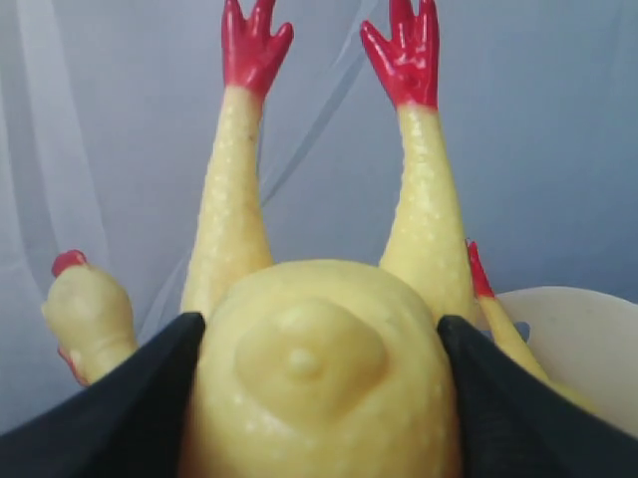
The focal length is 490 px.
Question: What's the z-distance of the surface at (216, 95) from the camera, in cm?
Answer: 37.8 centimetres.

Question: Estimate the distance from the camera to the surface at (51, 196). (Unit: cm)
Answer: 35.9 centimetres.

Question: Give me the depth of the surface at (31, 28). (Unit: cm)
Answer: 31.5 centimetres.

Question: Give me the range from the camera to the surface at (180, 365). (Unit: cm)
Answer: 9.6 centimetres.

